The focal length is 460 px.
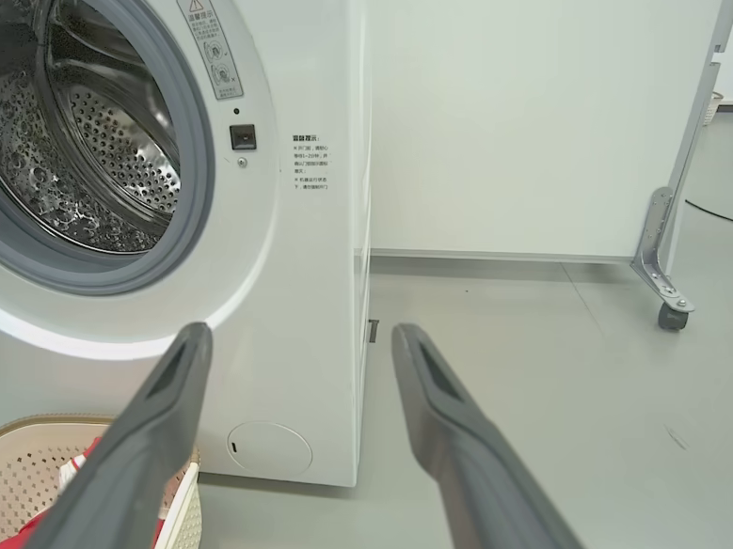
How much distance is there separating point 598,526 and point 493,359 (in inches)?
12.79

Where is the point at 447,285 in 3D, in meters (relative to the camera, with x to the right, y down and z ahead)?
(0.178, 0.026, 1.109)

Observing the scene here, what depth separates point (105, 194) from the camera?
751mm

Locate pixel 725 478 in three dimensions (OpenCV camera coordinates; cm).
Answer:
(46.3, 26.6, 66.3)

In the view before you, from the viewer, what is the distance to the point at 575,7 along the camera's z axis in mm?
826

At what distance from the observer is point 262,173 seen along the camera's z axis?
391mm

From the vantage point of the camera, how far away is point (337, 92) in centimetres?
34.3

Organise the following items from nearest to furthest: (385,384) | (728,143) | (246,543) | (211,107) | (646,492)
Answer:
1. (211,107)
2. (246,543)
3. (646,492)
4. (385,384)
5. (728,143)

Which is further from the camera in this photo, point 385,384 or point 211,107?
point 385,384

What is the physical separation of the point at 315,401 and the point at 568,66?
740 mm

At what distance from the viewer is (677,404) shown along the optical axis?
786mm

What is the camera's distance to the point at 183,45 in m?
0.34

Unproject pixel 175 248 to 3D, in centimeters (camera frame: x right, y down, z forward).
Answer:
(-18.4, -2.5, 42.5)

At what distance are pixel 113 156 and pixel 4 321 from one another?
1.248 ft

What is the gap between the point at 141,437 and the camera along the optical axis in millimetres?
65

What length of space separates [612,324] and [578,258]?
0.17 metres

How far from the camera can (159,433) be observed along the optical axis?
0.07 metres

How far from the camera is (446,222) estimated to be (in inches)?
41.49

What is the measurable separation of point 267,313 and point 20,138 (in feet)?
1.67

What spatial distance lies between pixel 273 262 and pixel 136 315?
184mm

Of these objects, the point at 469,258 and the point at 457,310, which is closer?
the point at 457,310

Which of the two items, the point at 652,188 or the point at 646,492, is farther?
the point at 652,188

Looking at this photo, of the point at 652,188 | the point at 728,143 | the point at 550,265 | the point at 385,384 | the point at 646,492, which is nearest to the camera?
the point at 646,492
